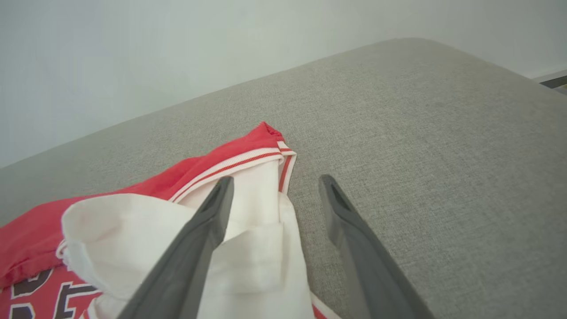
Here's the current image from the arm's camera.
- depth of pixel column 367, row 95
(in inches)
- Roughly 9.2 inches.
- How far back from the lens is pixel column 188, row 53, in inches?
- About 18.6 inches from the camera.
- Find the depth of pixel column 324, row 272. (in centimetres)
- That's 12.6 centimetres.
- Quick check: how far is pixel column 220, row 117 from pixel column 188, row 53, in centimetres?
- It comes to 30.4 centimetres.
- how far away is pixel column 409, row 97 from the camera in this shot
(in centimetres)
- Close to 21.7 centimetres.
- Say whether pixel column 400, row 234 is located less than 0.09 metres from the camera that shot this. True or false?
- False.
